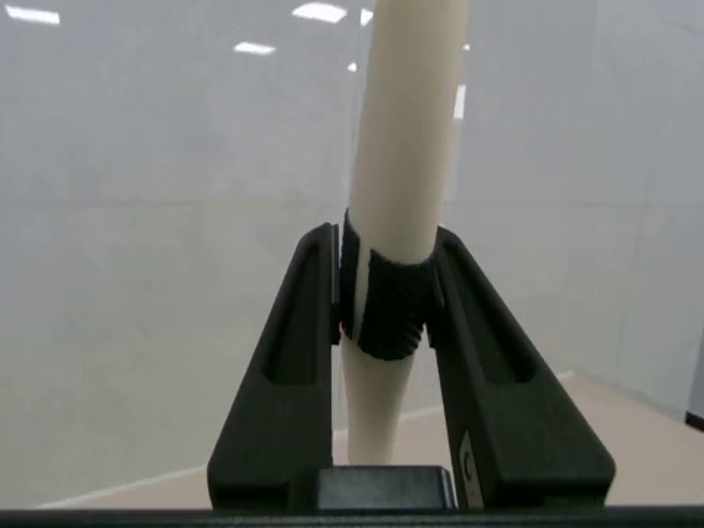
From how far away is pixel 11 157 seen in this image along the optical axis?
1.651 feet

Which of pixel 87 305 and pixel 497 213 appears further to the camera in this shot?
pixel 497 213

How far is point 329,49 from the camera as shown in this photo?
663 mm

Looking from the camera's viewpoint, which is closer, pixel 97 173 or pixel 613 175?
pixel 97 173

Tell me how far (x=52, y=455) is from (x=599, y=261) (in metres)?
0.905

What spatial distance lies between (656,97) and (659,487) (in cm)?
75.6

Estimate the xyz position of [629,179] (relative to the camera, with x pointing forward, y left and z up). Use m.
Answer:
(0.866, -0.501, 0.152)

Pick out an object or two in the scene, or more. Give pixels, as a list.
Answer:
- knife [409, 132]

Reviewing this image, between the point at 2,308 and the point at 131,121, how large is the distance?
255mm

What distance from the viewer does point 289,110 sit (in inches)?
25.76

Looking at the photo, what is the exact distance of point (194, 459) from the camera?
2.194ft

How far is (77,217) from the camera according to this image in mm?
544

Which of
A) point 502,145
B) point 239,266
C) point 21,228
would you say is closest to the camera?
point 21,228

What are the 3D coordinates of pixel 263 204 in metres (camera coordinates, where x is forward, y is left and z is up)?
(0.659, 0.122, 0.081)

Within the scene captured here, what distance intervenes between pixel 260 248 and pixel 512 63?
0.506 metres

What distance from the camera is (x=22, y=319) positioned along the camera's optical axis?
1.744ft

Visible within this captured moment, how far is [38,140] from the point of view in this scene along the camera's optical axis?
51.3cm

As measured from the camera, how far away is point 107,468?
60.7cm
